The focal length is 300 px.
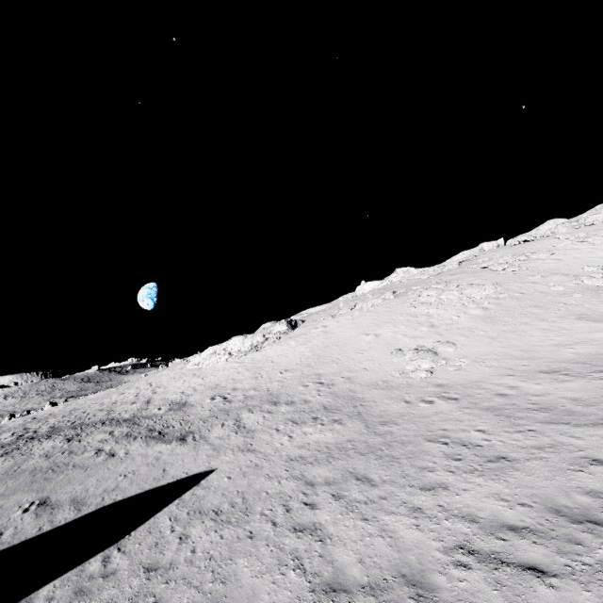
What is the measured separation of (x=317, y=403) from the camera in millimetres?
18312

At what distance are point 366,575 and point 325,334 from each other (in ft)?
85.1

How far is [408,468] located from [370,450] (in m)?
2.01

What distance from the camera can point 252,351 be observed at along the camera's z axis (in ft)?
117

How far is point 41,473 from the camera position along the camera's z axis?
50.6ft

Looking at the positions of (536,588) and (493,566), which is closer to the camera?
(536,588)

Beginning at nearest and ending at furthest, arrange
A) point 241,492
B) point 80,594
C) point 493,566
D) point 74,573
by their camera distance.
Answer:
point 493,566 → point 80,594 → point 74,573 → point 241,492

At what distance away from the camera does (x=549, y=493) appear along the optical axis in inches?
312

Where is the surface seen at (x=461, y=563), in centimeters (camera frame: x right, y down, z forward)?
(352, 579, 665)

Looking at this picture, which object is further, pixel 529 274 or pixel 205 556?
pixel 529 274

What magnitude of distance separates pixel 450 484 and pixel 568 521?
2785 millimetres

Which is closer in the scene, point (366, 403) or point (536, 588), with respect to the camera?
point (536, 588)

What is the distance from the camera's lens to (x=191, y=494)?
11742 millimetres

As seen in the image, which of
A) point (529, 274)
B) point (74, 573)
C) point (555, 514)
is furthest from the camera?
point (529, 274)

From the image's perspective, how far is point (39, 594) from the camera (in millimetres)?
8109

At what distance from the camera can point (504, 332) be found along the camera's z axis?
21016mm

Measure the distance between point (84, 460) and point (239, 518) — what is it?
12.0 m

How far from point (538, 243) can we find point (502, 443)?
40.5 m

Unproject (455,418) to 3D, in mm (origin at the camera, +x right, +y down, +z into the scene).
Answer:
(6706, 5106, 13125)

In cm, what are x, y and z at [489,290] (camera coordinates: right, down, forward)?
(1723, -99, 2764)

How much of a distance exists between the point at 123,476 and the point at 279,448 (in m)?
7.31

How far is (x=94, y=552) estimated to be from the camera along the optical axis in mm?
9406

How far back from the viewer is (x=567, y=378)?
14102mm
